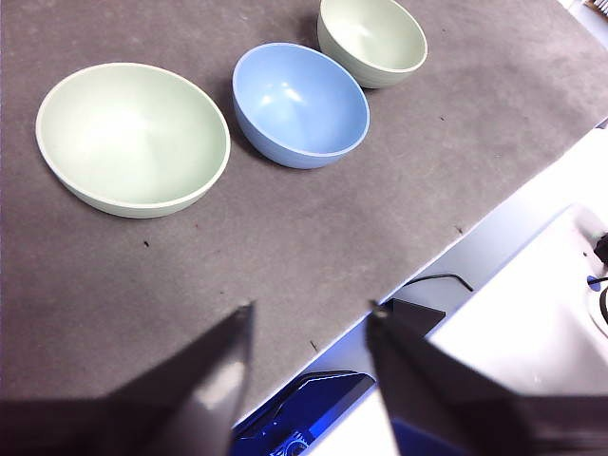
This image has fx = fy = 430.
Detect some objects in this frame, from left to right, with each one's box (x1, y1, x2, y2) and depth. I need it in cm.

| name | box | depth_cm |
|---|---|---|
| light green bowl | [36, 63, 230, 218] | 38.1 |
| blue bowl | [233, 44, 370, 169] | 46.9 |
| light green bowl | [317, 0, 428, 88] | 56.3 |

